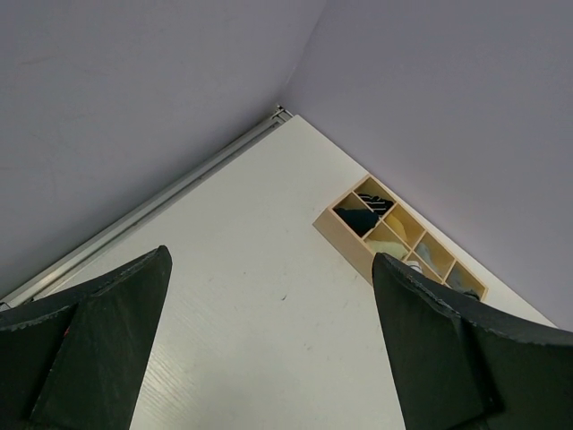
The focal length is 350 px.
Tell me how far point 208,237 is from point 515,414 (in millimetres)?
493

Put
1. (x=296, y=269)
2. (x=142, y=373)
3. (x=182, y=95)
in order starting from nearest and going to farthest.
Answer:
(x=142, y=373), (x=182, y=95), (x=296, y=269)

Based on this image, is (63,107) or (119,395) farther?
(63,107)

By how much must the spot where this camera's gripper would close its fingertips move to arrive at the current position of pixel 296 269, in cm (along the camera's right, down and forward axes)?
(2.4, 6.5, 41.3)

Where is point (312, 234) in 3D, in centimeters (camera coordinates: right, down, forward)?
(4.7, 3.0, 61.4)

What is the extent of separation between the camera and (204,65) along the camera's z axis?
442 millimetres

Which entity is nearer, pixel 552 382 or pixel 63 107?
pixel 552 382

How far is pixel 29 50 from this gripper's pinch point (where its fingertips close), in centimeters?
24.3

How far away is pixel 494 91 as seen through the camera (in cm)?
57.1

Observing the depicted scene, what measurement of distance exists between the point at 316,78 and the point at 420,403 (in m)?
0.717

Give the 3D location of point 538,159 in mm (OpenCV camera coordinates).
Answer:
(432, -99, 591)

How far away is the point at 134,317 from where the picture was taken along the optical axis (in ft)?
0.375

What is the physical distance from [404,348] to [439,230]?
0.720 m

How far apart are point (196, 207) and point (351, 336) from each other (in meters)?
0.311

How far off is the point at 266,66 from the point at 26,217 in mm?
426

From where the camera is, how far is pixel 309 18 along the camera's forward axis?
61.5cm

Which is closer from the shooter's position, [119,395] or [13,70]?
[119,395]

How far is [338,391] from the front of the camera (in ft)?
1.568

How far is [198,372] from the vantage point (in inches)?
16.61

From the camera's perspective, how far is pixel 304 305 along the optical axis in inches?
20.87

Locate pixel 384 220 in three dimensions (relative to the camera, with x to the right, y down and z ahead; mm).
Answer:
(187, 7, 661)

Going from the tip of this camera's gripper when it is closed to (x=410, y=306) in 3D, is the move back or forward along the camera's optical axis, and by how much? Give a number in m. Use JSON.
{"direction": "back", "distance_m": 0.044}

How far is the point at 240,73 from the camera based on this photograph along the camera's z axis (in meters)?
0.537

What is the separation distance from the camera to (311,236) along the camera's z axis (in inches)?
24.05

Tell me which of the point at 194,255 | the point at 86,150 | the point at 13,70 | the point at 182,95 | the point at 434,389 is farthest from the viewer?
the point at 194,255

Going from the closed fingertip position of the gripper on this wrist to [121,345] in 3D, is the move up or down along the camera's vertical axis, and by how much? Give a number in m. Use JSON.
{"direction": "down", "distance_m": 0.021}

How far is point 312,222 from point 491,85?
1.221 ft
